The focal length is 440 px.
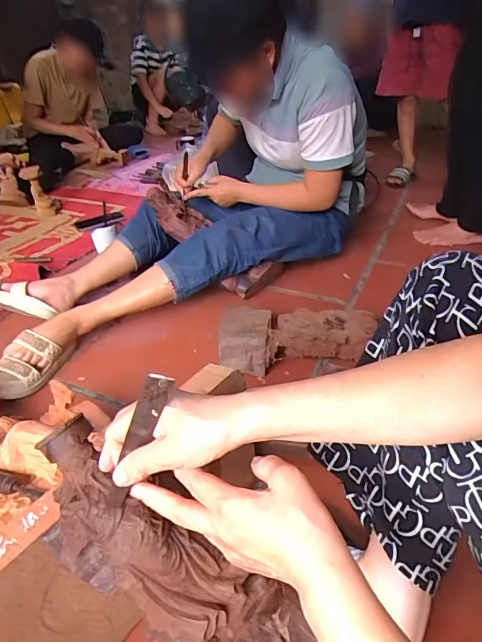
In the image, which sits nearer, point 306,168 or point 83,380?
point 83,380

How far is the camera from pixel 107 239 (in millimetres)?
1350

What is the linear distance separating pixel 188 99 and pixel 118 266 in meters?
0.480

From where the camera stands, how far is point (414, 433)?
1.060ft

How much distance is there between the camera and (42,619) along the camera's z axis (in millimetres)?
408

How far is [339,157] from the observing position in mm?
962

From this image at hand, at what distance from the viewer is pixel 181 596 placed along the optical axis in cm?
39.0

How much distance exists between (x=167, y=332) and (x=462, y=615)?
72.1 cm

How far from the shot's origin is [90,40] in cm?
220.7

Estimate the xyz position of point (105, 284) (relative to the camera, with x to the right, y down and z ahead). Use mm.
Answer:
(-364, -97, 1173)

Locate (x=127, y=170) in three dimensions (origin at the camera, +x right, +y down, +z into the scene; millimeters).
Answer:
(-575, -760, 2200)

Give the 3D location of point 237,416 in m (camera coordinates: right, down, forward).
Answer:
(-0.002, 0.070, 0.319)

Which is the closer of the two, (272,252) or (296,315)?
(296,315)

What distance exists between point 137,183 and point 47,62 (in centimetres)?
81.0

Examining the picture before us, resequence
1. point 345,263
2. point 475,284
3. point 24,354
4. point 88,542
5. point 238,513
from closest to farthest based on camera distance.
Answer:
point 238,513 → point 88,542 → point 475,284 → point 24,354 → point 345,263

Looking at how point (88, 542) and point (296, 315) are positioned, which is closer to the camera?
point (88, 542)

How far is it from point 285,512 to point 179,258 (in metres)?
0.773

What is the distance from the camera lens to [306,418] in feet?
1.060

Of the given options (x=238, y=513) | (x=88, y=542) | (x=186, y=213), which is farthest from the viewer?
(x=186, y=213)

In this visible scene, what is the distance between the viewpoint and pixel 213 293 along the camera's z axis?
3.643 ft

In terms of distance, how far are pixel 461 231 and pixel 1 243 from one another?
1514mm

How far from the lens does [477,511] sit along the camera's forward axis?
1.231 feet

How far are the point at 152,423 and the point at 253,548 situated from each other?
4.54 inches
